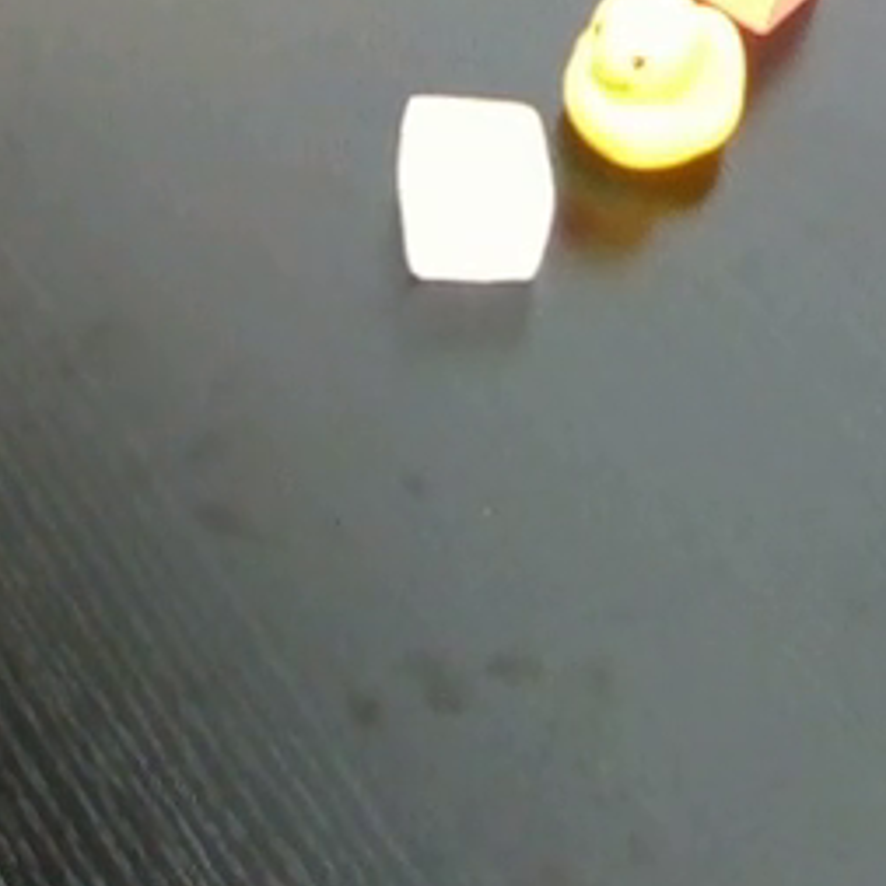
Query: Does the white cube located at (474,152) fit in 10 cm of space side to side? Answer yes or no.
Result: yes
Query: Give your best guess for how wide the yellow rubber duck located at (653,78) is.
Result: 5 cm
